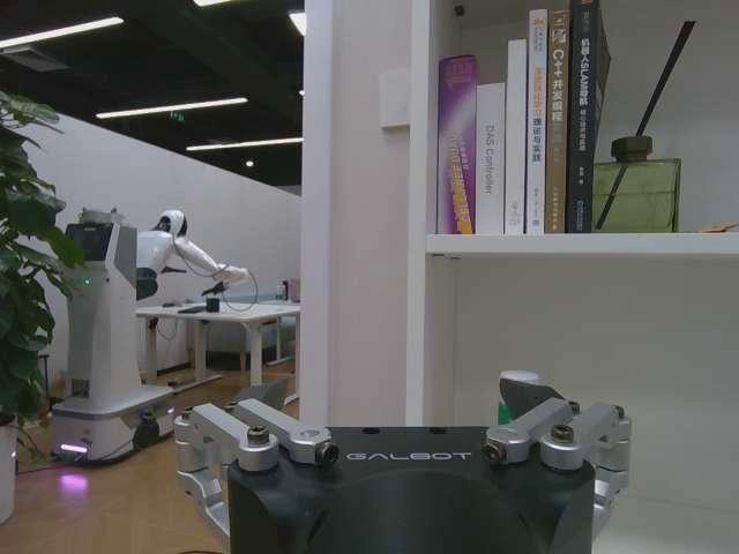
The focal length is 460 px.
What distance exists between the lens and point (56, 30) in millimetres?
4680

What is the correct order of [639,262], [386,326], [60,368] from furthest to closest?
[60,368]
[386,326]
[639,262]

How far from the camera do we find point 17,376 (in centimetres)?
173.8

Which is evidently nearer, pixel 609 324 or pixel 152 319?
pixel 609 324

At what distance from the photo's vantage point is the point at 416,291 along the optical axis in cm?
46.0

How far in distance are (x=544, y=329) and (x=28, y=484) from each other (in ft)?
8.254

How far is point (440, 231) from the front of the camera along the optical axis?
0.511m

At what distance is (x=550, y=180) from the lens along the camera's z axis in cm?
46.7

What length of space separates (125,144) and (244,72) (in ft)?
7.027

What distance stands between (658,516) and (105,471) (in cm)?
246.8

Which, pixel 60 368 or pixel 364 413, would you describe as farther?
pixel 60 368

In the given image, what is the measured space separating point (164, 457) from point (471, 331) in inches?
90.35

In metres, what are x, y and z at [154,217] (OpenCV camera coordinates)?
(-1.920, -0.584, 4.041)

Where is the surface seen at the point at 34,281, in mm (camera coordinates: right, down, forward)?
(-1290, -7, 1738)

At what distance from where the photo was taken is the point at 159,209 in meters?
4.093

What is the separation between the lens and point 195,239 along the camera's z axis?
4.426 m

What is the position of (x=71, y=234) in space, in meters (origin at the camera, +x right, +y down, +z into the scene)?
(-1.538, -0.248, 2.329)

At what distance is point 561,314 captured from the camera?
634 mm

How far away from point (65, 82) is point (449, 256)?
7.728 metres

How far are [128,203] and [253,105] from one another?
3.388 meters

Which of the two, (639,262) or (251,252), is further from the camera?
(251,252)

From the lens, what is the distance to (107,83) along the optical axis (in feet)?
20.059

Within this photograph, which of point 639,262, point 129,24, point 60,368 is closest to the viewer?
point 639,262
